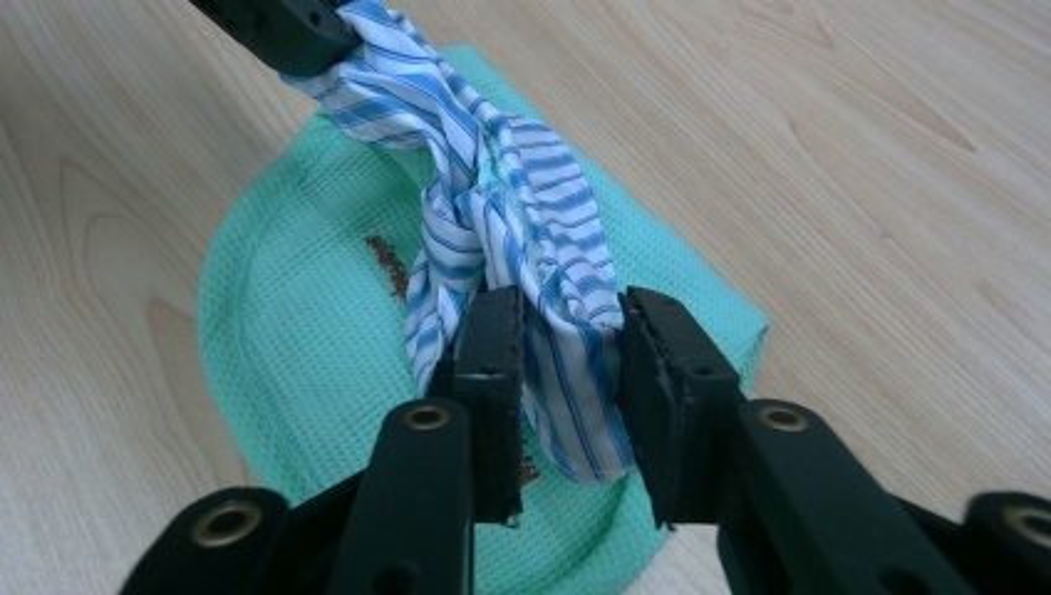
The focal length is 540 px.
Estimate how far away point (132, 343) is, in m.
0.170
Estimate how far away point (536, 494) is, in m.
0.155
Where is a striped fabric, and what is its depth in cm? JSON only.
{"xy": [511, 229], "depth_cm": 10.9}
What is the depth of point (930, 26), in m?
0.243
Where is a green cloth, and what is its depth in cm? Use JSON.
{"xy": [308, 375], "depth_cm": 16.5}
